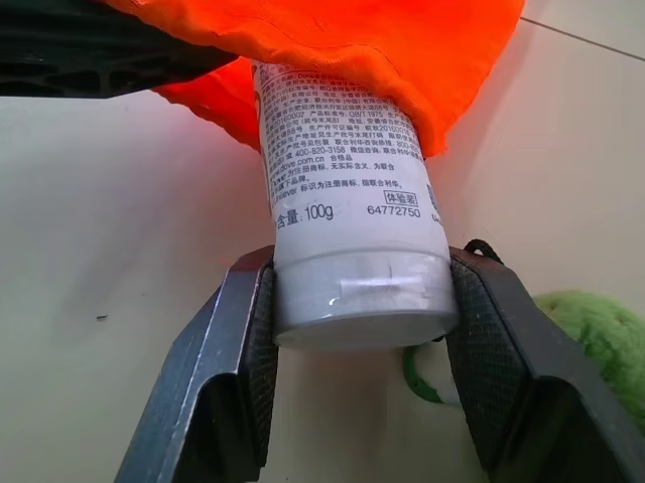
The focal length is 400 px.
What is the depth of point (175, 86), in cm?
11.8
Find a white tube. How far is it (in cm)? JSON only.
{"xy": [348, 201], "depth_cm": 7.6}
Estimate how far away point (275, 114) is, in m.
0.089
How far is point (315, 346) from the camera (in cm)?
8.4
